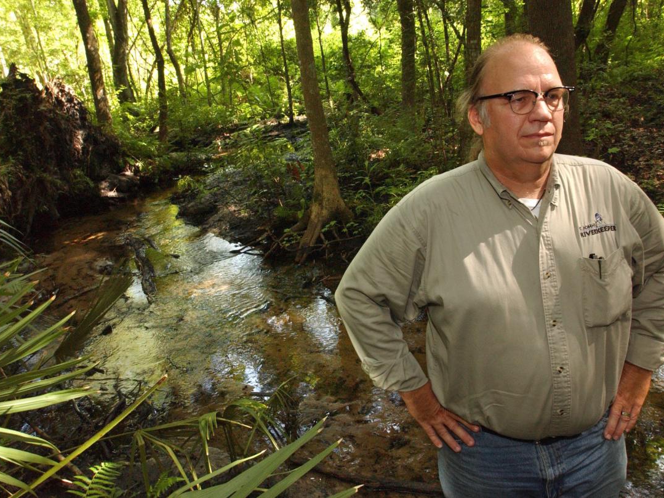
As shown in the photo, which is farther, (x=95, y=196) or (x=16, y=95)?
(x=95, y=196)

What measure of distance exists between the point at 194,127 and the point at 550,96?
16277 mm

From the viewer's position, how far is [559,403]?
1568 millimetres

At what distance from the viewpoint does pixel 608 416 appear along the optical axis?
5.79ft

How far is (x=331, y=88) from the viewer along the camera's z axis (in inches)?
673

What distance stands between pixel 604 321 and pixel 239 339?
4634 millimetres

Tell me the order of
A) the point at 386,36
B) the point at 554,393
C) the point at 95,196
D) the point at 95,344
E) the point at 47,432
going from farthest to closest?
the point at 386,36 → the point at 95,196 → the point at 95,344 → the point at 47,432 → the point at 554,393

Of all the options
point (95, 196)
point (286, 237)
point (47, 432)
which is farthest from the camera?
point (95, 196)

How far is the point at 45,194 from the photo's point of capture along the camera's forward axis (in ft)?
34.4

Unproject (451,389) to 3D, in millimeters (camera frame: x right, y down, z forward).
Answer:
(448, 529, 1711)

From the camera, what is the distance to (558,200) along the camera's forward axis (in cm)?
165

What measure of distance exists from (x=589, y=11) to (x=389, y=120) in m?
4.83

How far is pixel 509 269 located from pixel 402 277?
14.6 inches

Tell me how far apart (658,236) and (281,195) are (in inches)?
306

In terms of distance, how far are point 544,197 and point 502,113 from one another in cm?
34

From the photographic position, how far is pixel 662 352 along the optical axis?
1.76 m

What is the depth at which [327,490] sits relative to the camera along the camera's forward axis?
3008 millimetres

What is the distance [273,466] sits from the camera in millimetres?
962

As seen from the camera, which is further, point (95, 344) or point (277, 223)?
point (277, 223)

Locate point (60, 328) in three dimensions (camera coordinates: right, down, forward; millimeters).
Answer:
(-1378, 403, 2365)

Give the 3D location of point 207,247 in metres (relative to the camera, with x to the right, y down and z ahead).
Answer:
(-2.45, -0.04, 9.08)

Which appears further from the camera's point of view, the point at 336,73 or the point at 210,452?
the point at 336,73

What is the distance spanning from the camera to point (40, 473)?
2.57 meters
